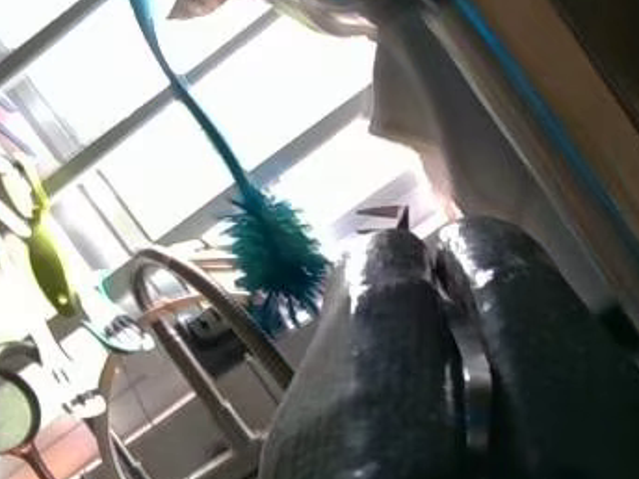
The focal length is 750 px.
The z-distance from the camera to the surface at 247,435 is fifty-nine centimetres.
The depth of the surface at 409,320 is seven centimetres.
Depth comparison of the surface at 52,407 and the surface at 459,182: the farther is the surface at 52,407.
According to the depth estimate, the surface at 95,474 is sixty-six centimetres from the camera.
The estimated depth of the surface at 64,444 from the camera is sixty-nine centimetres.
